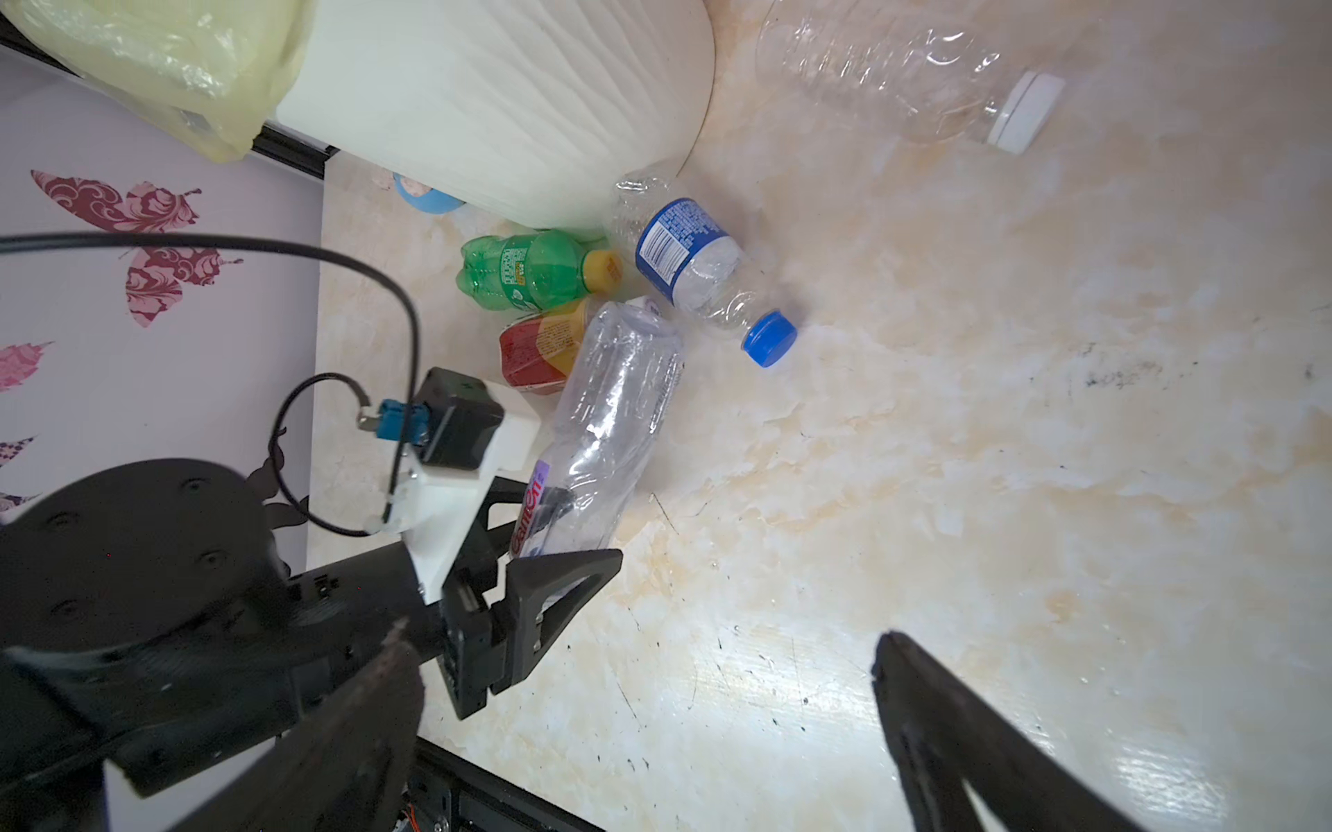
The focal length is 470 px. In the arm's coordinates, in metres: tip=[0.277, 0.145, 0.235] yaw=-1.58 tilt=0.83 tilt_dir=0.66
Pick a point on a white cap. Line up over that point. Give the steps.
White cap: pixel (1034, 96)
Going straight down, the gripper lands at: (853, 536)
Error right in the image ≈ 0.100 m
Error up in the image ≈ 0.200 m
Image right, in the arm's axes = (cos(yaw), sin(yaw)) = (cos(-1.58), sin(-1.58)) = (-0.009, -1.000)
Image up, in the arm's axes = (-sin(yaw), cos(yaw)) = (1.000, -0.009)
Move = error right × image right + error up × image up = 0.100 × (-0.009, -1.000) + 0.200 × (1.000, -0.009) = (0.199, -0.102) m
Target = tip + move = (0.277, 0.145) + (0.199, -0.102) = (0.476, 0.043) m
Length of the move = √(0.199² + (-0.102)²) = 0.224 m
Lined up already (within 0.02 m)? 0.224 ≥ 0.02, so no
